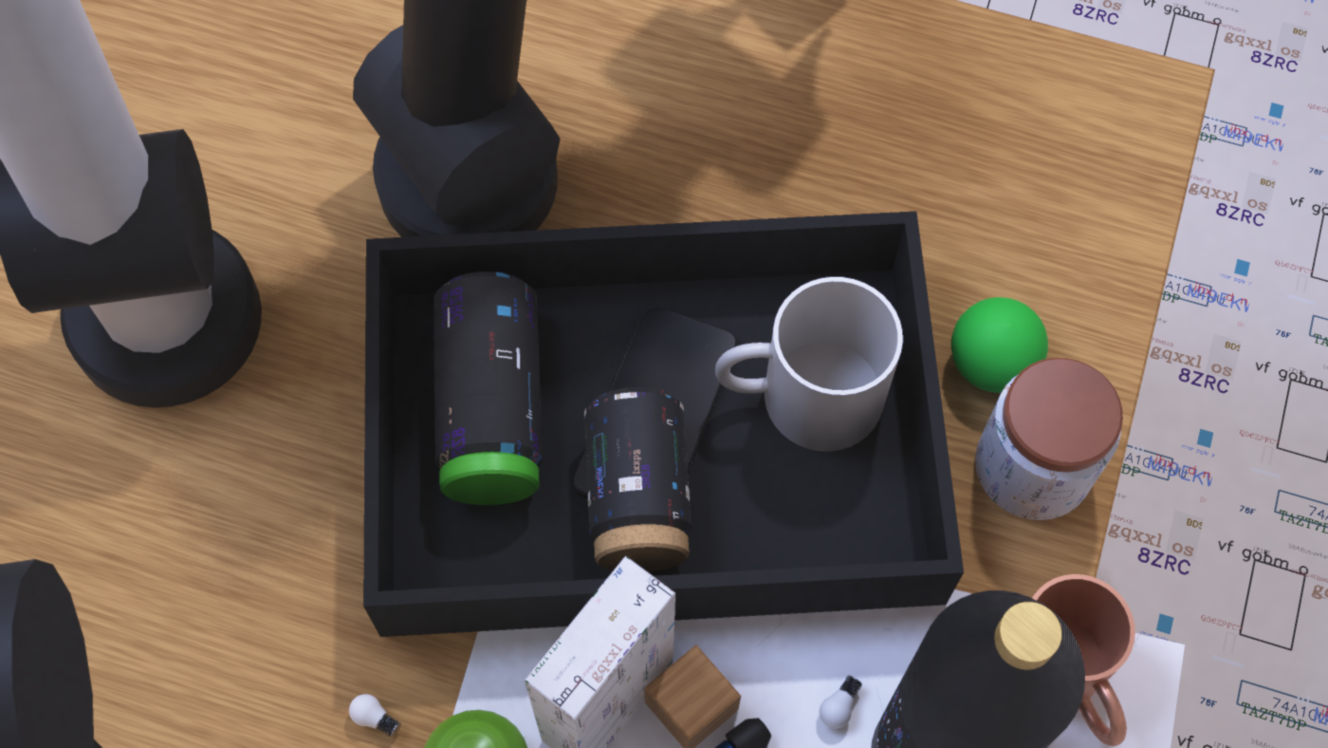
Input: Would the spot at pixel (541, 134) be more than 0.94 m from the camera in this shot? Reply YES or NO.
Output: YES.
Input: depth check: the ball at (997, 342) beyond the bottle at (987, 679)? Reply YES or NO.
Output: YES.
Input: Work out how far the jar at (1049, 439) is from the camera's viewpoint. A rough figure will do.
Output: 1.1 m.
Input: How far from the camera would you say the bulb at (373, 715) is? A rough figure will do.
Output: 1.2 m.
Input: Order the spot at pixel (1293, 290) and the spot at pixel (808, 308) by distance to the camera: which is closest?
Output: The spot at pixel (808, 308).
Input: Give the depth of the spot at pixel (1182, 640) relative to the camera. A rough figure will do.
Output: 1.9 m.
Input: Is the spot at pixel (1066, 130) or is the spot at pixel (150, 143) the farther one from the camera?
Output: The spot at pixel (1066, 130).
